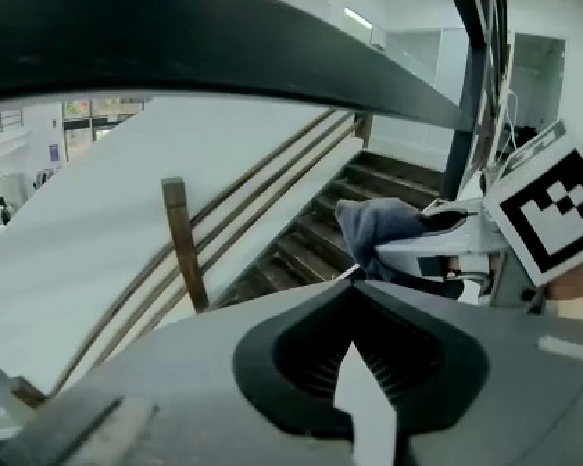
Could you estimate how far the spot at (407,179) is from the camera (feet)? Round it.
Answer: Approx. 6 feet
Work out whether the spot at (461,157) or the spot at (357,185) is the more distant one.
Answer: The spot at (357,185)
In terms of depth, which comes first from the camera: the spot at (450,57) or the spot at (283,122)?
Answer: The spot at (283,122)
